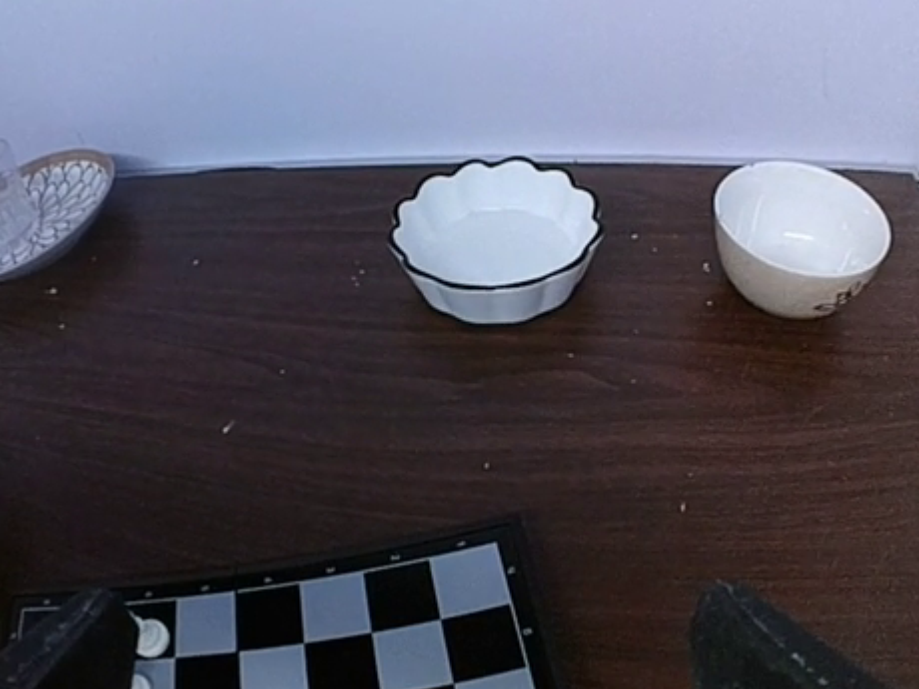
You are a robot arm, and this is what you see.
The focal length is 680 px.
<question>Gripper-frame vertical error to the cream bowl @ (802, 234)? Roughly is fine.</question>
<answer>Down 2 in.</answer>
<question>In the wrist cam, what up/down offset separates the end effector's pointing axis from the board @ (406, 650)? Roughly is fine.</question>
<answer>Down 7 in.</answer>
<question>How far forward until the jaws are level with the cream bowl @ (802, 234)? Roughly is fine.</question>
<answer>13 in.</answer>
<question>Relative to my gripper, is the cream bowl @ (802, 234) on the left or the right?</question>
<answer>Right.</answer>
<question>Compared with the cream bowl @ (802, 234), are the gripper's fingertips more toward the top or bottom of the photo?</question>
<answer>Bottom.</answer>
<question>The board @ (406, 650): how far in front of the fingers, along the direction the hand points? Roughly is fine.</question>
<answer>5 in.</answer>
